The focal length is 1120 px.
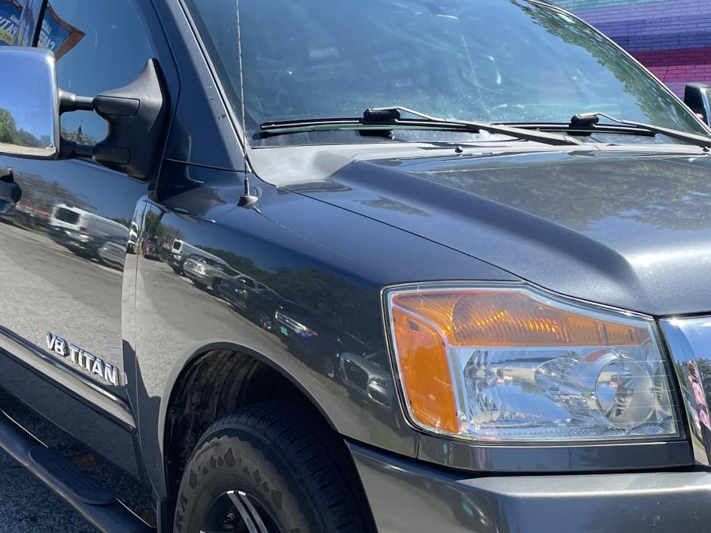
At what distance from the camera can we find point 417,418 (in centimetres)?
188

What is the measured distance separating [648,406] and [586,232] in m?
0.37

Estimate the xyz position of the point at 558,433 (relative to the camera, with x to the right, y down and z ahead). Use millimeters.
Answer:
(337, 278, 1831)

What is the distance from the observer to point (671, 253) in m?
1.97

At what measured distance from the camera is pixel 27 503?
4284 millimetres

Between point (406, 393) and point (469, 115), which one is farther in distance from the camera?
point (469, 115)

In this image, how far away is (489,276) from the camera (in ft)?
6.34

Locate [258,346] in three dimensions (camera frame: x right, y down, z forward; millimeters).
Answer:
(-189, 160, 2259)

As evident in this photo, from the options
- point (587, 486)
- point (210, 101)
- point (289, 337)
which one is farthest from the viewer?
point (210, 101)

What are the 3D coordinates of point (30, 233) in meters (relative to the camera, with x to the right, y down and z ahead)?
(-0.92, -0.09, 3.38)

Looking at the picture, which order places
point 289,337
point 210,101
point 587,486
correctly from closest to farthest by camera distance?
point 587,486
point 289,337
point 210,101

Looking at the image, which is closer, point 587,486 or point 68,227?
point 587,486

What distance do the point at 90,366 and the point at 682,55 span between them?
15506 millimetres

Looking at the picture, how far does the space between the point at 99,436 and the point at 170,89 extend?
101cm

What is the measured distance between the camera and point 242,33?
9.52ft

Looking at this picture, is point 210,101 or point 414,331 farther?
point 210,101

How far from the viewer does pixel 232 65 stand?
2.81 meters

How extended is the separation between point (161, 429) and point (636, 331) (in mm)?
1277

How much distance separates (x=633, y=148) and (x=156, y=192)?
49.9 inches

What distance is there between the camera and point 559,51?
11.4 ft

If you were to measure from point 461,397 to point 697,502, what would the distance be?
1.39 feet

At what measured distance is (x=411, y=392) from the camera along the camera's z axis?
6.19 feet

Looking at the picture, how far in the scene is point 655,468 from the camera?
183cm
